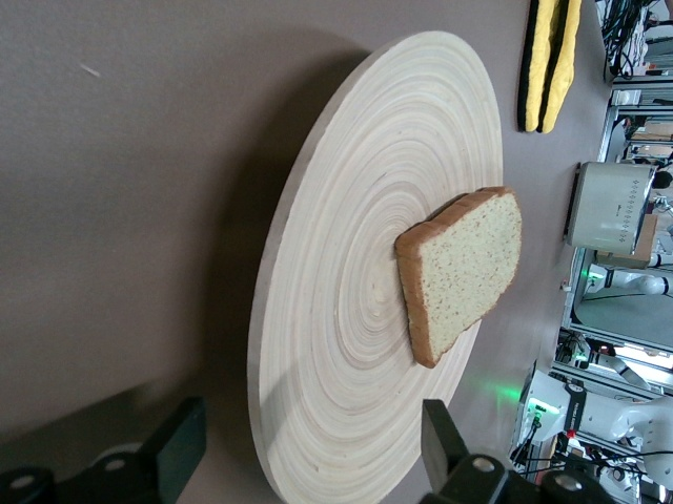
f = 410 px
**the stiff wooden plate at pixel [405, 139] relative to the jaws, all three axes please**
right by 4.9 centimetres / up by 12.5 centimetres / forward by 8.9 centimetres

**Would a move to the left bring the gripper in line with the bread at pixel [459, 256]? (Y/N)**
N

**vertical offset of the bread at pixel [459, 256] from the tool axis in the gripper's own frame?**
up by 4.9 centimetres

